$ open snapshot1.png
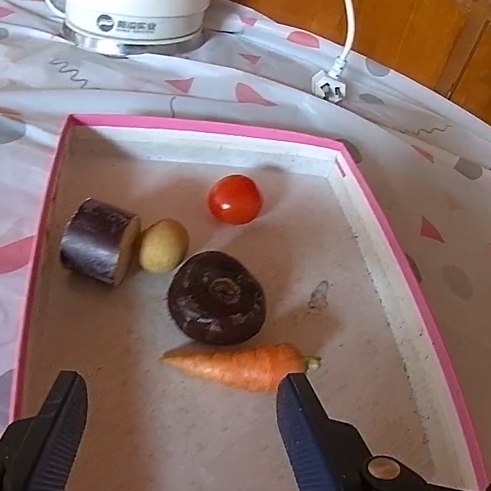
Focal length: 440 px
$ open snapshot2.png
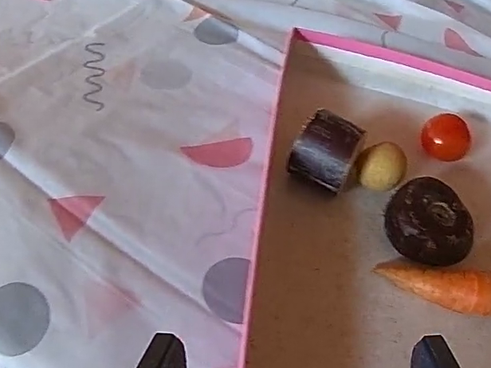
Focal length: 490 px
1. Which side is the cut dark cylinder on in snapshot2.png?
right
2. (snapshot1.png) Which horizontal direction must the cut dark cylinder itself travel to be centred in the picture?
right
